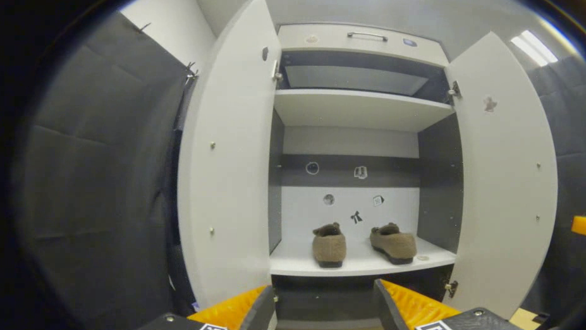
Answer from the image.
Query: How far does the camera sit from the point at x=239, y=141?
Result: 281 mm
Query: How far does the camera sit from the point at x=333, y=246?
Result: 411 mm
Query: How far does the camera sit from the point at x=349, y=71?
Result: 603 mm
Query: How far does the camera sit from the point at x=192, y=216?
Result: 165 mm
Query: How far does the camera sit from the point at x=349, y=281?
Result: 578 mm
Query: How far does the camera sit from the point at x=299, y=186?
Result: 682 mm
